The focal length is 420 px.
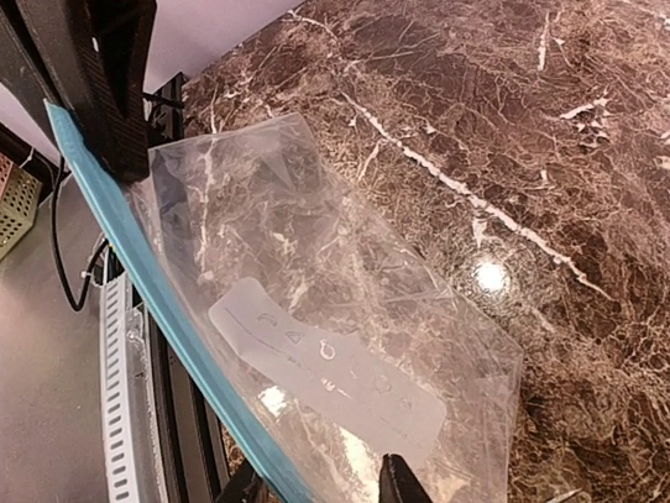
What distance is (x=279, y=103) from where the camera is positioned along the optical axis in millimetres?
407

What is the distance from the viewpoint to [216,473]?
0.244 metres

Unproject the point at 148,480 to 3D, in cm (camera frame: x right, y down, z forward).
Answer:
(-13.4, 16.5, 25.5)

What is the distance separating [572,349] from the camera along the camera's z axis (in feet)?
0.608

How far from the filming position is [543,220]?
0.225 metres

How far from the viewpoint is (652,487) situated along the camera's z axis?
0.440ft

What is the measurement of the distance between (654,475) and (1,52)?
0.275 m

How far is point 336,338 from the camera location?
0.813 ft

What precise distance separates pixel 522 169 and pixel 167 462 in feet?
1.017

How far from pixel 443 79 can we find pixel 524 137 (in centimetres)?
9.6

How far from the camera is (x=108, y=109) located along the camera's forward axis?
0.082 meters

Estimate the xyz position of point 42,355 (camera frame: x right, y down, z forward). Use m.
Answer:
(-0.340, 0.120, 0.402)

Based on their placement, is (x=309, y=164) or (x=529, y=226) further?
(x=309, y=164)

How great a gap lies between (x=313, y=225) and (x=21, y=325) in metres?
0.461

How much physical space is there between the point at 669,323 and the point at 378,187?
0.204 metres

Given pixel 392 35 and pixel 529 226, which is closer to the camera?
pixel 529 226

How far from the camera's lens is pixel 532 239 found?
0.223 meters

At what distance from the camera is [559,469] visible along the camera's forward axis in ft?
0.527

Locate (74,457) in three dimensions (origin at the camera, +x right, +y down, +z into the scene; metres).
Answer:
(-0.233, 0.185, 0.300)

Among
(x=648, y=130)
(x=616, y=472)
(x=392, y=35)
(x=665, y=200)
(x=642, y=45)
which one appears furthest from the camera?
(x=392, y=35)

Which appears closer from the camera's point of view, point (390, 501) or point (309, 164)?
point (390, 501)

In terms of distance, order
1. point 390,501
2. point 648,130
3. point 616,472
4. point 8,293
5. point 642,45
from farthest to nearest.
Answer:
1. point 8,293
2. point 642,45
3. point 648,130
4. point 616,472
5. point 390,501

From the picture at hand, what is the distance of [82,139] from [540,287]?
214 mm
